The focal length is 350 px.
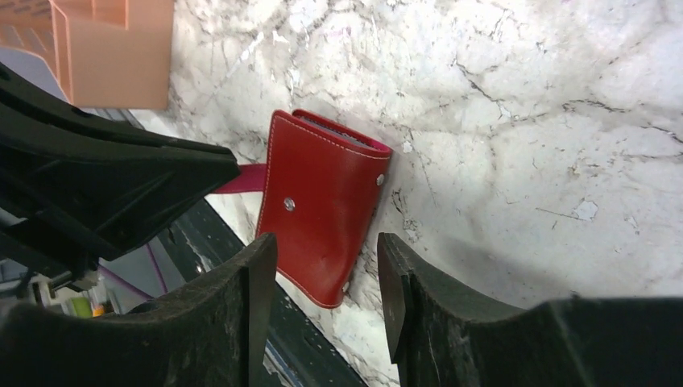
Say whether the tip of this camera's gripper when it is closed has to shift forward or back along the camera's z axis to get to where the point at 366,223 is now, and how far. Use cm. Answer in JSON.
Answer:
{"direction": "forward", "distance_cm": 4.5}

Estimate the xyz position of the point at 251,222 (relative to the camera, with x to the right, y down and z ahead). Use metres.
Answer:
(-0.079, 0.022, 0.300)

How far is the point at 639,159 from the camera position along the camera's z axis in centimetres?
11.6

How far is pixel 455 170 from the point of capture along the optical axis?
16.3 centimetres

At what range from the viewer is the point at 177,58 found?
0.362 metres

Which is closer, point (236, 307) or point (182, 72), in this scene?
point (236, 307)

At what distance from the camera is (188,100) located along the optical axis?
35.7 cm

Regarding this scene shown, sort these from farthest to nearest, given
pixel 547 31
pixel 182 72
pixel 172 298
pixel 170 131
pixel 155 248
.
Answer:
pixel 155 248 > pixel 170 131 > pixel 182 72 > pixel 547 31 > pixel 172 298

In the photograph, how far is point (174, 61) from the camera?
0.367 meters

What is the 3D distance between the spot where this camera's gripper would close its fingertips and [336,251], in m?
0.054

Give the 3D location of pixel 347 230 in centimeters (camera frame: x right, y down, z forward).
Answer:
(0.2, 1.9, 19.3)

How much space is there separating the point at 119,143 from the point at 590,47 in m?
0.208

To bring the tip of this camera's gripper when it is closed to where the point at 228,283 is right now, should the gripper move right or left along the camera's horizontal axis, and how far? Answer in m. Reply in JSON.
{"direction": "left", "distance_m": 0.023}

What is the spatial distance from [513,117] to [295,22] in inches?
6.08

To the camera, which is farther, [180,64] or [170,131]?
[170,131]

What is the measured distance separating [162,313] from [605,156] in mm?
144

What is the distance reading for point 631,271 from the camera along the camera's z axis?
0.399 feet

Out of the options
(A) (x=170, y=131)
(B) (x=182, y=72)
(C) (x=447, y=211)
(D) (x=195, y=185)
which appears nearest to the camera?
(C) (x=447, y=211)

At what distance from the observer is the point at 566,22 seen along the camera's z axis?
0.409 ft

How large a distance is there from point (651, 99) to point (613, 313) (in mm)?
116

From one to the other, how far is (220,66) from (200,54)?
0.132ft

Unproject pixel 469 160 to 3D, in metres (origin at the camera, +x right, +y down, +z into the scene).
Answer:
(0.057, -0.016, 0.157)

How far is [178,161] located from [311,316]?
14.4 cm

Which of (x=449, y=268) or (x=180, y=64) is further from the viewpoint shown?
(x=180, y=64)

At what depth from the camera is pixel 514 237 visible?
0.486 feet

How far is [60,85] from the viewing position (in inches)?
14.44

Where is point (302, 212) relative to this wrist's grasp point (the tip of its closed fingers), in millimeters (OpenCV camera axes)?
(-18, -8, 60)
